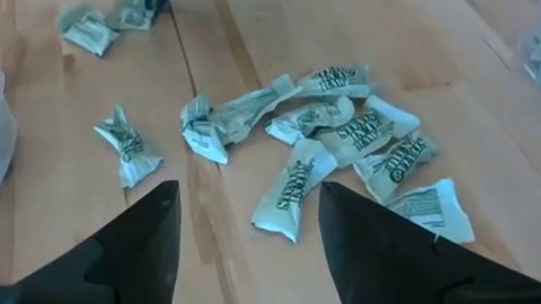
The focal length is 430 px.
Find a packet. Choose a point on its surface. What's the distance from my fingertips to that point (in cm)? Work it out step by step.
Where the fingertips would meet: pixel (252, 200), depth ≈ 11.0 cm
Packet: pixel (311, 163), depth ≈ 23.7 cm
Forward = object depth − fingertip depth = 23.7 − 11.0 = 12.7 cm
Right of the fingertips ≈ 4.5 cm
Down from the fingertips ≈ 0.1 cm
Distance = √(forward² + right² + down²) = √(12.7² + 4.5² + 0.1²) = 13.5 cm
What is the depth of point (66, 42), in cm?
31.7
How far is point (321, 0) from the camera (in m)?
0.333
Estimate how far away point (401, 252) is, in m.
0.068
